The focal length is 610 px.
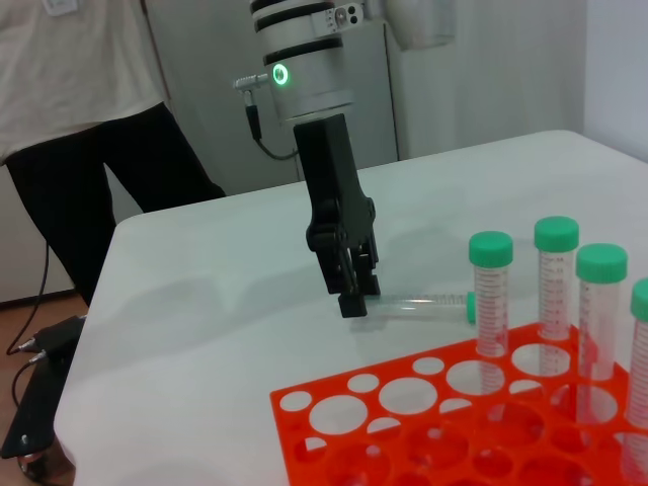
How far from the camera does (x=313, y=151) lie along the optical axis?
0.42m

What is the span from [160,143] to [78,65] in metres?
0.24

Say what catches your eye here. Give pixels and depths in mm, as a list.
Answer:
- person [91, 112]: 1242 mm

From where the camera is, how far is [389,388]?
0.41 meters

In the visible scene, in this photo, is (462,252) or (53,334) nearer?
(462,252)

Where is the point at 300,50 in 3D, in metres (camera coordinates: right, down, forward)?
(-0.020, -0.128, 0.406)

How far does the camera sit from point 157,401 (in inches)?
17.40

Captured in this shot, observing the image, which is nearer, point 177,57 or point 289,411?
point 289,411

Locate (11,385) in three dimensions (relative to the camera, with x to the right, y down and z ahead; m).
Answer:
(-1.006, 0.444, 1.953)

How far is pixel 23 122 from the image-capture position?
118.5cm

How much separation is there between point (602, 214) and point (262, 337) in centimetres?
36.2

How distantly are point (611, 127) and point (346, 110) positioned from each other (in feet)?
1.61

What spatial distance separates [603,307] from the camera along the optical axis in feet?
0.97

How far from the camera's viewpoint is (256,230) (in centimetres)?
68.8

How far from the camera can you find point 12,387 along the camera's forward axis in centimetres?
191.0

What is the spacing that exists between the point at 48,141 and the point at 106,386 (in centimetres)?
91.3

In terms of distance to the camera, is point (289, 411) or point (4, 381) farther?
point (4, 381)

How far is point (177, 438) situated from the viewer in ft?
1.33
